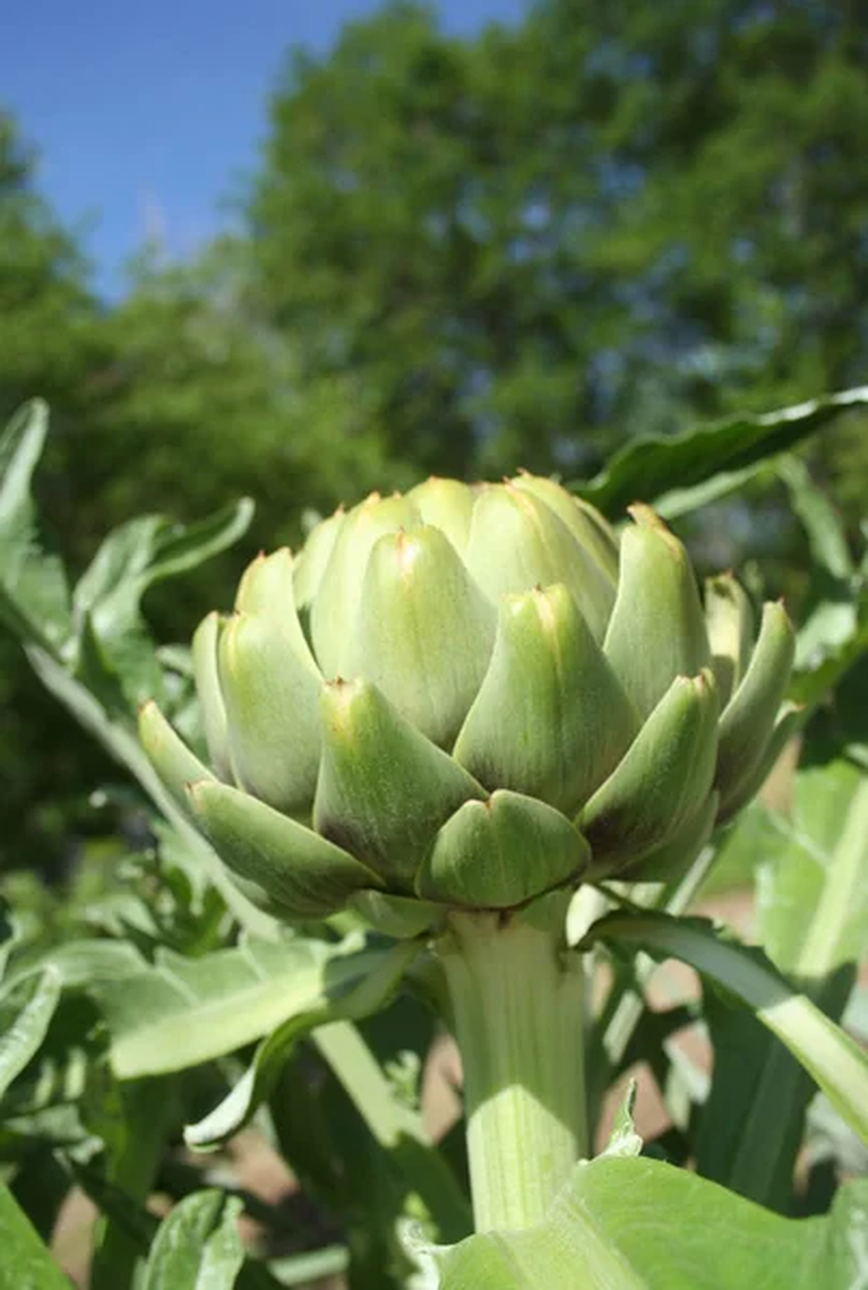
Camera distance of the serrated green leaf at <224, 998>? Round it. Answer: About 37 cm
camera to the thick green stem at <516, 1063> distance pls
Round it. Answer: About 34 cm
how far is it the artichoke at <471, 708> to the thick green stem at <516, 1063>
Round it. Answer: About 7 cm
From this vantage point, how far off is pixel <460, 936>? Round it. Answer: About 35 cm
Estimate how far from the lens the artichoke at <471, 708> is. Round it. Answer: About 32 cm
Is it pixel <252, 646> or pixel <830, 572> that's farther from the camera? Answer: Pixel <830, 572>
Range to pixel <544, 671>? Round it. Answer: About 31 cm
